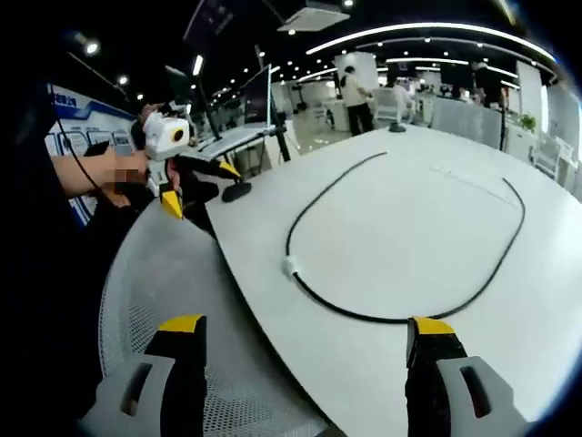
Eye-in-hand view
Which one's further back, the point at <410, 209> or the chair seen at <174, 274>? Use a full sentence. Out of the point at <410, 209> and the chair seen at <174, 274>, the one further from the camera is the point at <410, 209>.
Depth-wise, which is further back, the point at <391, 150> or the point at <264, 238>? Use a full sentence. Depth comparison of the point at <391, 150> and the point at <264, 238>: the farther is the point at <391, 150>.
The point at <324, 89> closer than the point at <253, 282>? no
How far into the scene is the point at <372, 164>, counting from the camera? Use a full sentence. From the viewpoint of this photo, the point at <372, 164> is 542 mm away.
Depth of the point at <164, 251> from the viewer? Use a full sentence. The distance from the camera to the point at <164, 251> is 254 mm.
